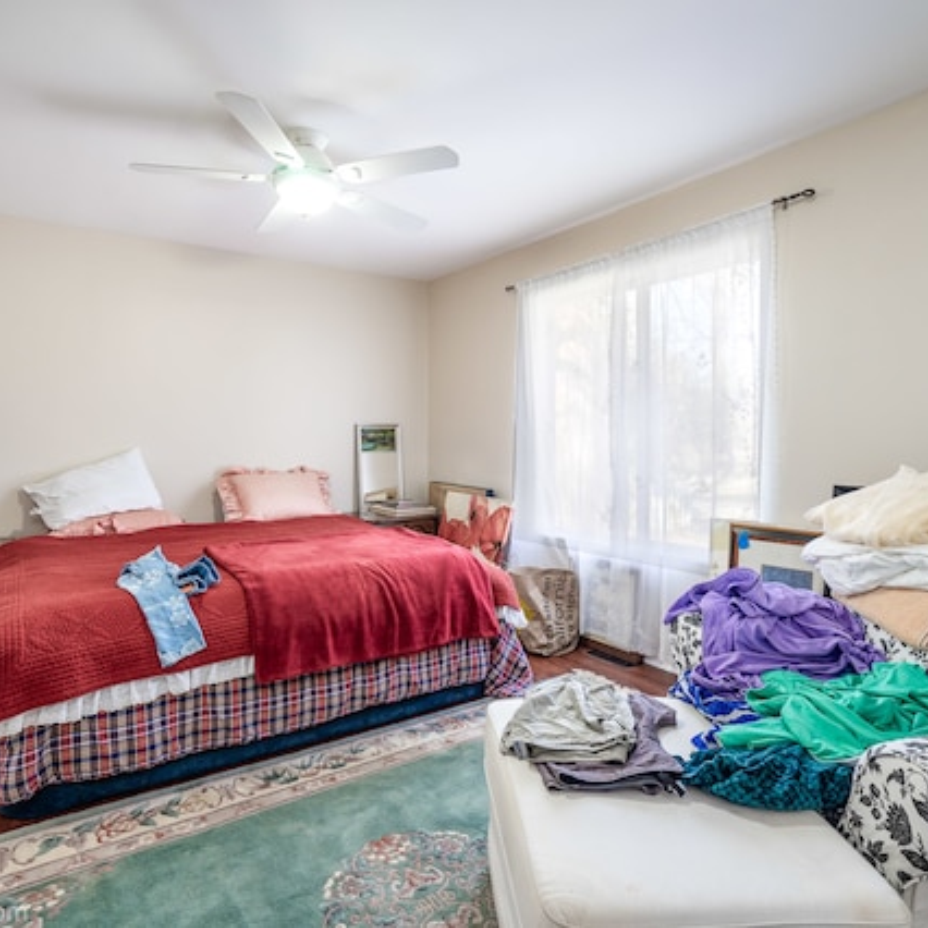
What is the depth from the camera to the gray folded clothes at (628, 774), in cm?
136.7
